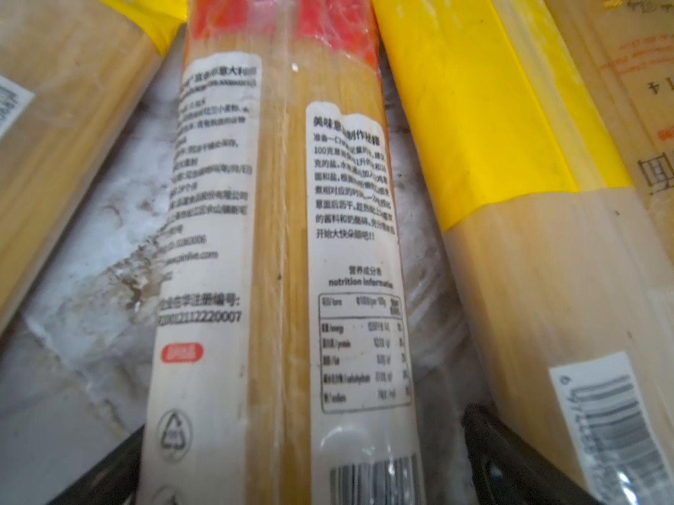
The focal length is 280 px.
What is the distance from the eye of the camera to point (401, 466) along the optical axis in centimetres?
7.6

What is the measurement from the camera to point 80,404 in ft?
0.300

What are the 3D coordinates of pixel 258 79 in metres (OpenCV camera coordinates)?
(-0.028, -0.056, 0.100)

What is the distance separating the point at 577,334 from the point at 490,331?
0.074 feet

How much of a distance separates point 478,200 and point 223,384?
97 millimetres

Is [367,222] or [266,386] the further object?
[367,222]

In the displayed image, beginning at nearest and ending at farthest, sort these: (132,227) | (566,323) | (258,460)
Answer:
(258,460) → (566,323) → (132,227)

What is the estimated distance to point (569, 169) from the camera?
104mm

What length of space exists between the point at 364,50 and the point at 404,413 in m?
0.127

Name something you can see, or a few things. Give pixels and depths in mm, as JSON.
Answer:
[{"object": "red-ended spaghetti pack", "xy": [274, 244], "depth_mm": 83}]

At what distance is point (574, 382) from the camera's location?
0.266 feet

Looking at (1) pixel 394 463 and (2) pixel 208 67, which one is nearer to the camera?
(1) pixel 394 463

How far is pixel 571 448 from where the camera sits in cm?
7.6

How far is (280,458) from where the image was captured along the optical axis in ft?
0.223

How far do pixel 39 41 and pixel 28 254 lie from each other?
69mm

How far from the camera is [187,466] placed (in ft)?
0.207

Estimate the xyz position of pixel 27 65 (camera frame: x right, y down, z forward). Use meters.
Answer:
(-0.103, -0.059, 0.092)

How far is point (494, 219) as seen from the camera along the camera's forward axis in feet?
0.327
